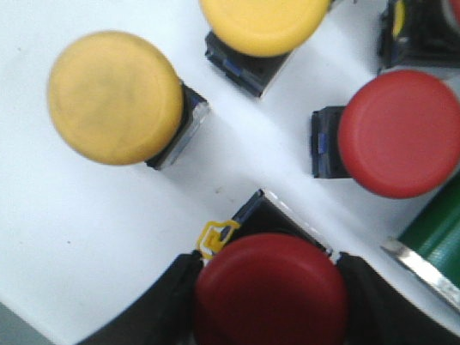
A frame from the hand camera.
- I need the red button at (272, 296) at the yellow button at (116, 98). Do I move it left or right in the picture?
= left
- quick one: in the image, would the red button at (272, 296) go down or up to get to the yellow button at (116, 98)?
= up
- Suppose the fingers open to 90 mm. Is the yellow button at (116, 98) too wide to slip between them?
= nope
